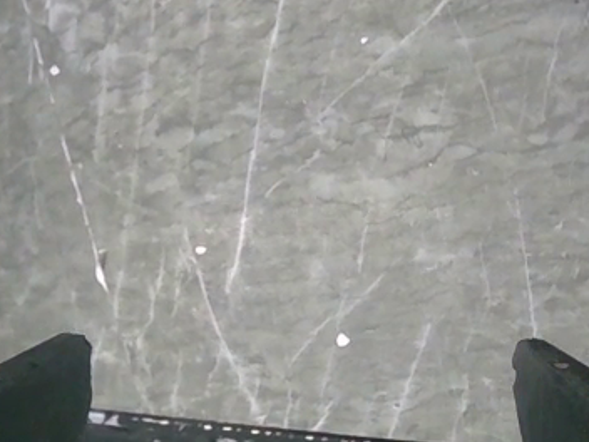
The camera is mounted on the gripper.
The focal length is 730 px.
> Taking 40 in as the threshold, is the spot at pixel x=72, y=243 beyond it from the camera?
No
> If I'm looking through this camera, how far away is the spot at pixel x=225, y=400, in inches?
19.9 in
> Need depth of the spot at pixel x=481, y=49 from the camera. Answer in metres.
0.356 m
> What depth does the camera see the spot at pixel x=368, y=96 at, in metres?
0.387 m
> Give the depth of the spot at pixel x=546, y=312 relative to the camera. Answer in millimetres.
390 mm
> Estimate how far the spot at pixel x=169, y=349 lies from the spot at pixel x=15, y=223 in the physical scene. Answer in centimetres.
14.1 cm
